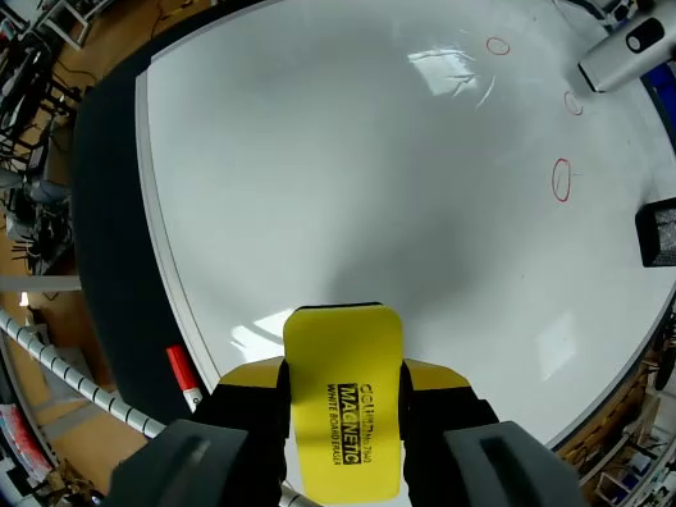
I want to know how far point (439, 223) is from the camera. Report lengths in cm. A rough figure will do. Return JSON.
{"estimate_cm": 18}
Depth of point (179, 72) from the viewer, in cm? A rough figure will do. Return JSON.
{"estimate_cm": 19}
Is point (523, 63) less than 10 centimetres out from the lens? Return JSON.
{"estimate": false}
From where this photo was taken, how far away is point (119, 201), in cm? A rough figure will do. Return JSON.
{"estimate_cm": 19}
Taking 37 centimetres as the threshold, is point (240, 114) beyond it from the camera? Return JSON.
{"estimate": false}
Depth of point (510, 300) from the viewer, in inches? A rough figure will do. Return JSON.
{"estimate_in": 7}
